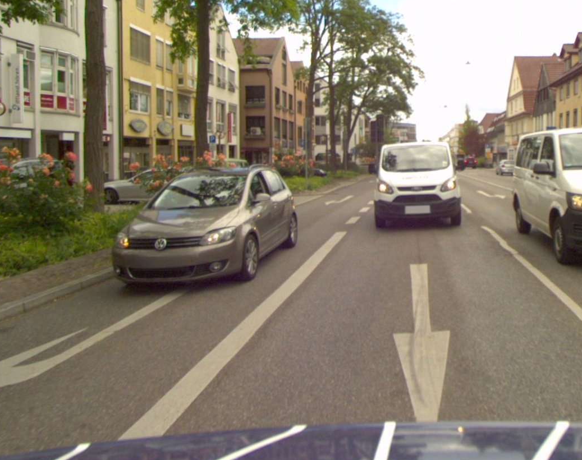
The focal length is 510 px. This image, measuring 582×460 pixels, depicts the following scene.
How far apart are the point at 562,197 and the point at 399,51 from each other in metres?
41.4

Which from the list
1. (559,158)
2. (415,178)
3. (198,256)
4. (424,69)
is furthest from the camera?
(424,69)

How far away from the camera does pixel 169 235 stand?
687 cm

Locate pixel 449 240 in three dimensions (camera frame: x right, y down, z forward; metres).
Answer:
(3.28, 0.22, 10.01)

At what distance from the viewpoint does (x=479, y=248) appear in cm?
864

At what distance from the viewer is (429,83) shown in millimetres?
44749

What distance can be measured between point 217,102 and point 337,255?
39.6 meters

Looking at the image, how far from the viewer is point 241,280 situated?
702 cm

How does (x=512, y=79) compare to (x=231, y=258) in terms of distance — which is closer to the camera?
(x=231, y=258)

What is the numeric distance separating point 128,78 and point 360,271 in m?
29.0

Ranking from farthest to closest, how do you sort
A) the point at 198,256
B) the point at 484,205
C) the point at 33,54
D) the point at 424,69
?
the point at 424,69, the point at 33,54, the point at 484,205, the point at 198,256

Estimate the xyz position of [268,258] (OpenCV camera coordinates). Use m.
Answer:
(-0.24, 0.41, 8.10)

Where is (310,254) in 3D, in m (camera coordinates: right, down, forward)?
(0.46, 0.43, 9.56)

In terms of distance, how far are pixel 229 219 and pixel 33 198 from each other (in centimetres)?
353

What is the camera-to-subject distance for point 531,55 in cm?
6154

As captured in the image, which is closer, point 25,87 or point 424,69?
point 25,87

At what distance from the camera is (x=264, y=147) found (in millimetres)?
61050

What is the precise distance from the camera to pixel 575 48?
40.8 meters

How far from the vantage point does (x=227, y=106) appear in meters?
49.2

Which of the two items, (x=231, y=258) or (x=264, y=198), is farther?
(x=264, y=198)

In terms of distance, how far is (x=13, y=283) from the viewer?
7.86 meters

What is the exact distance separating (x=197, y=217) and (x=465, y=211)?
978 centimetres

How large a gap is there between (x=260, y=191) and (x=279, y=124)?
5090cm
